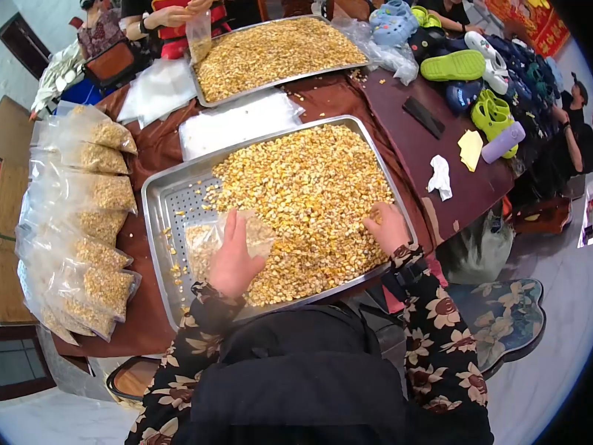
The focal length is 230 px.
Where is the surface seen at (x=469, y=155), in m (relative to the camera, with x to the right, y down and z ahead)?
(0.618, -0.219, 0.609)

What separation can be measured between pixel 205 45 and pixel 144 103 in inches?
11.09

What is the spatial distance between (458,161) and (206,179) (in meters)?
0.783

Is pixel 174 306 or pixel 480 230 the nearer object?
pixel 174 306

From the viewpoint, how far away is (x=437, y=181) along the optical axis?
1.823 feet

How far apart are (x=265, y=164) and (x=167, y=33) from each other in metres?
0.702

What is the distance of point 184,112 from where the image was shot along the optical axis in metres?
0.555

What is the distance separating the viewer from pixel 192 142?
1.725 ft

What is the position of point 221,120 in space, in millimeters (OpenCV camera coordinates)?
(-199, -276, 550)

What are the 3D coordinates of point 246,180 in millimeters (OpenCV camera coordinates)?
(-111, -95, 498)

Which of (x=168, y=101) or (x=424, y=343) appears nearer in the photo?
(x=424, y=343)

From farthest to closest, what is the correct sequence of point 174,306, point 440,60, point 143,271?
point 440,60 → point 143,271 → point 174,306

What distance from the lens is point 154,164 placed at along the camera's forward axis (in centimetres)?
53.2

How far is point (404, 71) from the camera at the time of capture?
59.5 cm

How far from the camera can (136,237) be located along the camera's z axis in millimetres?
504

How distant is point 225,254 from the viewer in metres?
0.316

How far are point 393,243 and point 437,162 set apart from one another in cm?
38.0

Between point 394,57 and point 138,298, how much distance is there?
1.136 m

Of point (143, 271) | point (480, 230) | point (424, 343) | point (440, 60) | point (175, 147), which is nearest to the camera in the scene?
point (424, 343)

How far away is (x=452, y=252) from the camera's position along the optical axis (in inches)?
36.95

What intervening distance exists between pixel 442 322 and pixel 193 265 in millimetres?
498

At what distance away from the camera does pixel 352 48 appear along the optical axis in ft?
2.013

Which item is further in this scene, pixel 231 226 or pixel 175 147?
pixel 175 147
